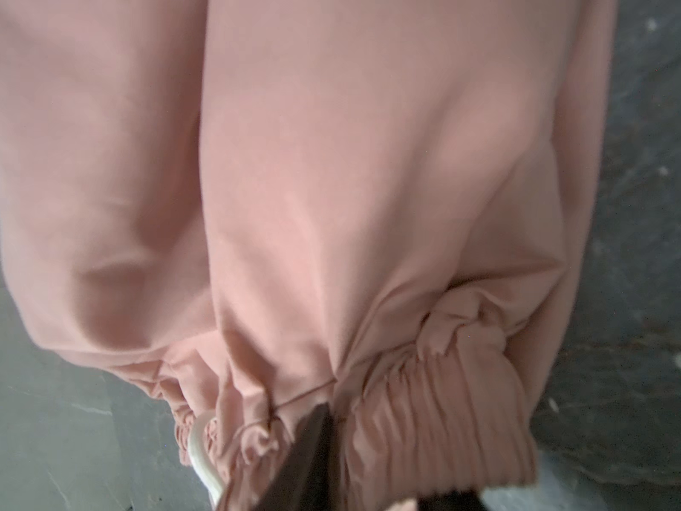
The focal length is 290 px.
Am I to the right of the waistband near column 440, row 411, meaning I should slide left? Answer yes or no.
=> No.
